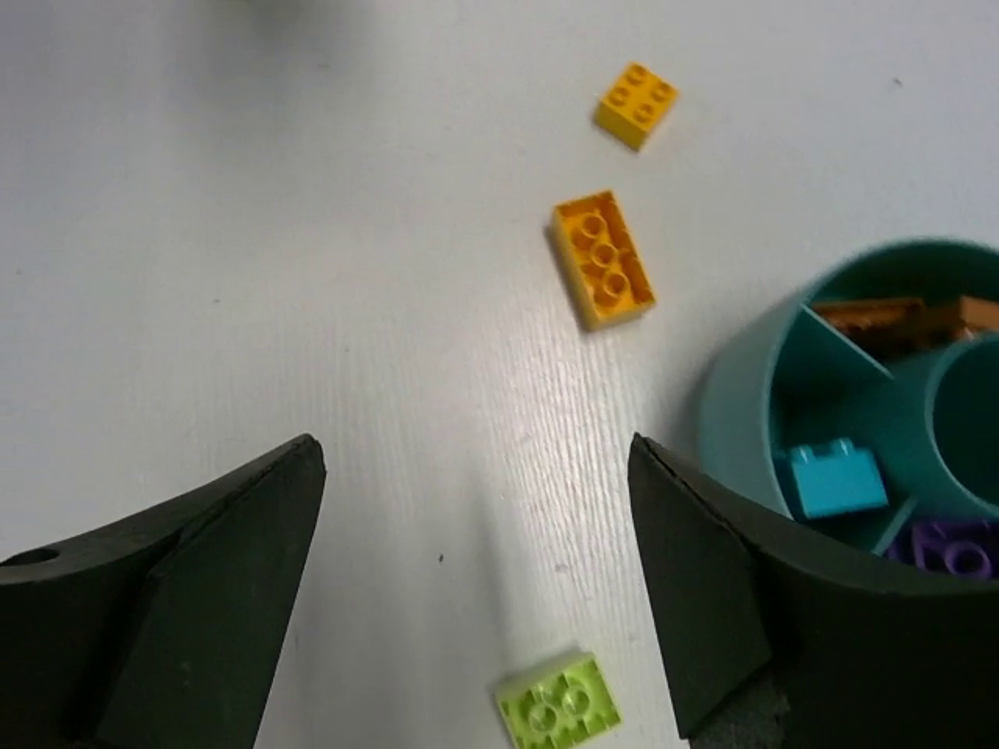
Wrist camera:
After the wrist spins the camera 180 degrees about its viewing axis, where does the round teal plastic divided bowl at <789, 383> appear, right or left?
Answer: left
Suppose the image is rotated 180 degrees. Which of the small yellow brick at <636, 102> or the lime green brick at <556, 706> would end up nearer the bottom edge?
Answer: the small yellow brick
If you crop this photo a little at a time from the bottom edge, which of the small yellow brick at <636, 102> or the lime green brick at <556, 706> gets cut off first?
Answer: the lime green brick
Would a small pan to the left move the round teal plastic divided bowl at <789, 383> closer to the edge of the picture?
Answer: yes
